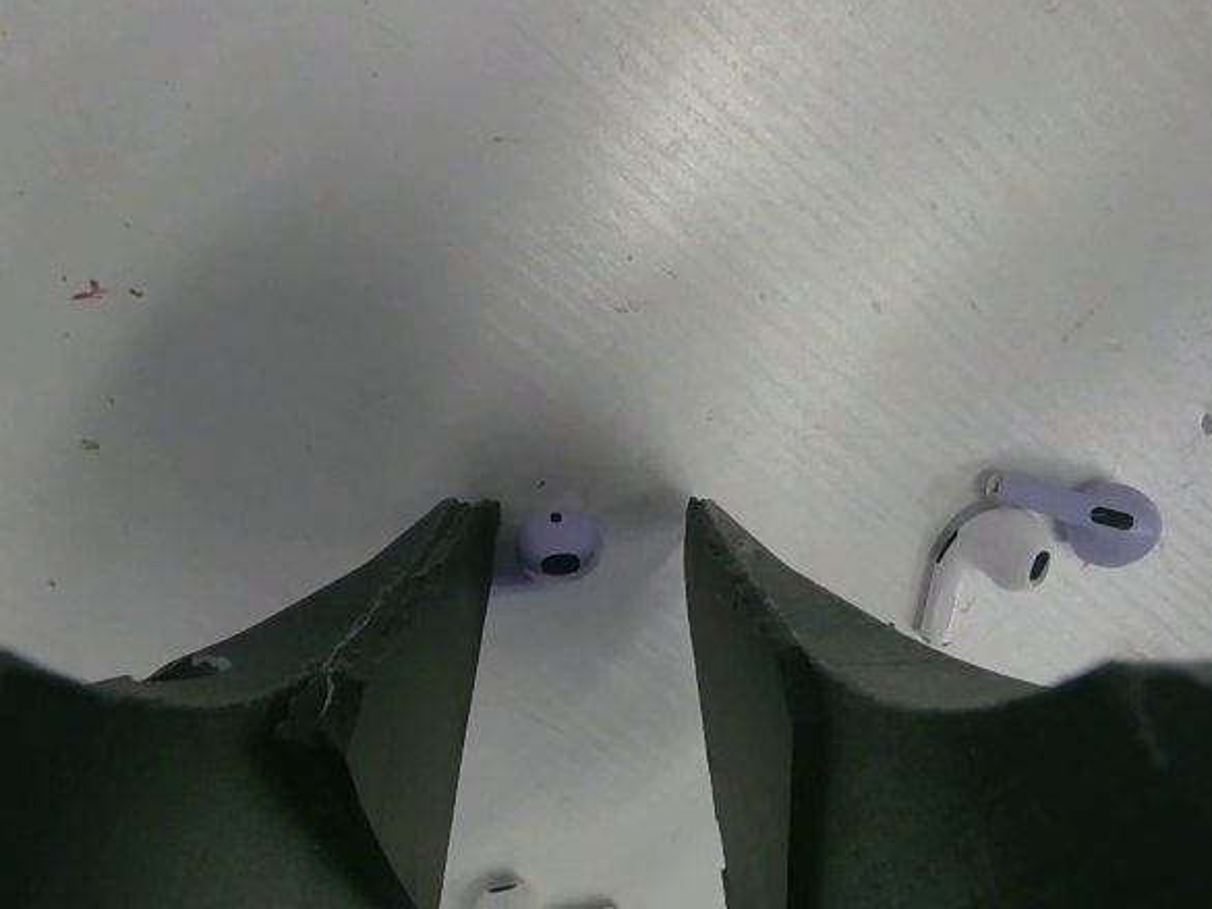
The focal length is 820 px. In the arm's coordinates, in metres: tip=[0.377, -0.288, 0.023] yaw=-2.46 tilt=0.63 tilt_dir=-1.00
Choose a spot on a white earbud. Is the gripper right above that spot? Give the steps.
White earbud: at (1001, 545)
Going straight down, the gripper lands at: (581, 515)
Offset right in the image ~ 0.079 m
Offset up in the image ~ -0.006 m
Image right, in the arm's axes = (cos(yaw), sin(yaw)) = (cos(-2.46), sin(-2.46)) = (-0.777, -0.630)
Image up, in the arm's axes = (-sin(yaw), cos(yaw)) = (0.630, -0.777)
Move = offset right * image right + offset up * image up = 0.079 * (-0.777, -0.630) + (-0.006) * (0.630, -0.777) = (-0.065, -0.045) m
Target = tip + move = (0.377, -0.288) + (-0.065, -0.045) = (0.312, -0.333) m
Length of the move = sqrt((-0.065)**2 + (-0.045)**2) = 0.079 m
Lined up (within 0.02 m)? 0.079 >= 0.02, so no
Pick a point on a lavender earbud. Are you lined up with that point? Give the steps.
Lavender earbud: at (1111, 520)
Going straight down, the gripper lands at: (581, 515)
Offset right in the image ~ 0.097 m
Offset up in the image ~ 0.000 m
Image right, in the arm's axes = (cos(yaw), sin(yaw)) = (cos(-2.46), sin(-2.46)) = (-0.777, -0.630)
Image up, in the arm's axes = (-sin(yaw), cos(yaw)) = (0.630, -0.777)
Move = offset right * image right + offset up * image up = 0.097 * (-0.777, -0.630) + 0.000 * (0.630, -0.777) = (-0.075, -0.061) m
Target = tip + move = (0.377, -0.288) + (-0.075, -0.061) = (0.302, -0.349) m
Length of the move = sqrt((-0.075)**2 + (-0.061)**2) = 0.097 m
Lined up (within 0.02 m)? 0.097 >= 0.02, so no
